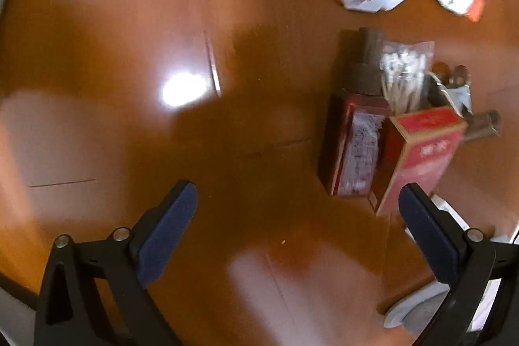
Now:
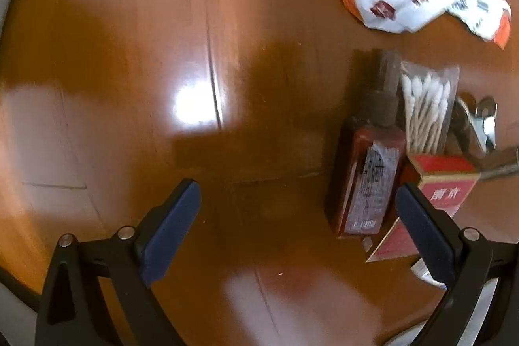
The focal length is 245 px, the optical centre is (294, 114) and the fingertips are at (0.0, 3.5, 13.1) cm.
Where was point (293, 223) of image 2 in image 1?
[292, 191]
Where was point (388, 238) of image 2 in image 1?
[383, 204]
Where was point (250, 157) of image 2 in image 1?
[247, 132]
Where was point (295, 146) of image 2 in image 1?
[289, 117]
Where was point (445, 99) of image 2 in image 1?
[421, 69]
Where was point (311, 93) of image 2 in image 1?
[300, 69]
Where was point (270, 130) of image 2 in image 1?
[266, 106]
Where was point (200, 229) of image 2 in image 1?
[205, 204]
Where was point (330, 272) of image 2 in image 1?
[330, 237]
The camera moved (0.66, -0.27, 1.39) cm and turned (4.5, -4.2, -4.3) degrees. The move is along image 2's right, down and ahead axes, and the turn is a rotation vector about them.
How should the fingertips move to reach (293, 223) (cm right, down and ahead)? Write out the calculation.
Same point in image 1: (292, 191)
Lens distortion: small
Corrected for the turn = (292, 191) rotated by (-4.5, 4.2, 4.3) degrees = (303, 213)
Parallax in x = 303 - 293 = 10 px
Pixels from centre = 303 - 294 = 9 px
Depth = (focal length * move right - pixels from centre * move ahead) / parallax = (245 * 0.66 - 9 * 1.39) / 10 = (161.7 - 12.51) / 10 = 149.19 / 10 = 14.9 cm
Right of the camera ~ 0.0 cm
Down from the camera ~ 7.2 cm
From the fingertips = (right, down, depth) - fingertips = (0.0, 7.2, 14.9) - (0.0, 3.5, 13.1) = (0.0, 3.7, 1.8) cm
Would the fingertips close on that exact spot? no
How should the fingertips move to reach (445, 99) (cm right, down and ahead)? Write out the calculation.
Same point in image 1: (421, 69)
Lens distortion: too large to triangulate
Depth by eye ~ 14.4 cm
Right of the camera ~ 10.3 cm
Down from the camera ~ -1.1 cm
From the fingertips = (right, down, depth) - fingertips = (10.3, -1.1, 14.4) - (0.0, 3.5, 13.1) = (10.3, -4.6, 1.3) cm
Would the fingertips close on that exact spot? no
